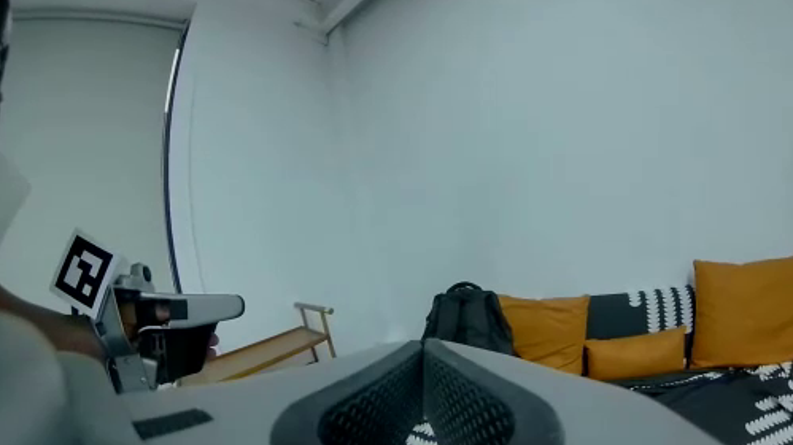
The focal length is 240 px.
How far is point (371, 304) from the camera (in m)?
1.502
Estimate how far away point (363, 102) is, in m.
1.338
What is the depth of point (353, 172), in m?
1.434
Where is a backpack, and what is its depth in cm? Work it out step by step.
Location: (463, 318)
Endpoints: (430, 308), (505, 321)
Size in the image = √((505 − 430)² + (321 − 308)²) = 76 px
Actual size ≈ 27.8 cm
Depth = focal length × actual size / size in the image = 240 × 27.8 / 76 = 87.8 cm
